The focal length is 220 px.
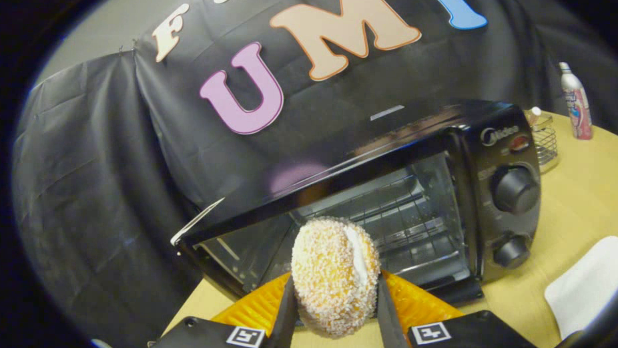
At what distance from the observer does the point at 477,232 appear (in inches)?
4.87

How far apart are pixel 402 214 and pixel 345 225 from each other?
207 millimetres

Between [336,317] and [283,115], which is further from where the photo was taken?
[283,115]

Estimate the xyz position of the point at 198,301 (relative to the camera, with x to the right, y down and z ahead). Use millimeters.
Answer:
(-291, 349, 400)

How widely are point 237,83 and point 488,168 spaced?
70.1cm

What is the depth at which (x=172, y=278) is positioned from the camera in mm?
641

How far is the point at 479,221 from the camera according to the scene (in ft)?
0.387

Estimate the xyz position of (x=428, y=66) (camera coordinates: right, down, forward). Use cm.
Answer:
(30.1, -33.7, 44.7)

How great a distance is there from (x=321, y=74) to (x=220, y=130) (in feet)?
1.321

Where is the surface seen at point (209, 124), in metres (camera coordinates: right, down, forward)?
(-0.359, -0.205, 0.711)

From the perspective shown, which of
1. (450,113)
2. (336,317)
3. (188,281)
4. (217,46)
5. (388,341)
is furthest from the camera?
(188,281)

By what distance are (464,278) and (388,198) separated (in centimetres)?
21.1

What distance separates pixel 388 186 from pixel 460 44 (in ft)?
1.702

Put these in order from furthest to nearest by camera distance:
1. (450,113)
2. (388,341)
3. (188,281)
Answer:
(188,281)
(450,113)
(388,341)

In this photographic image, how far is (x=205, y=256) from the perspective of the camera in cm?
19.6

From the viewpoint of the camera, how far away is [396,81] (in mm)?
494

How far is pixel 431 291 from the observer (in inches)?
6.35

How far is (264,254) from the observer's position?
0.873ft

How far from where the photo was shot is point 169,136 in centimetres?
77.8

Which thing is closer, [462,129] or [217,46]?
[462,129]

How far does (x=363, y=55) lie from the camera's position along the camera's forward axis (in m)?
0.481

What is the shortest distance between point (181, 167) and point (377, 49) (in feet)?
2.795

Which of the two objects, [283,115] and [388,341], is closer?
[388,341]
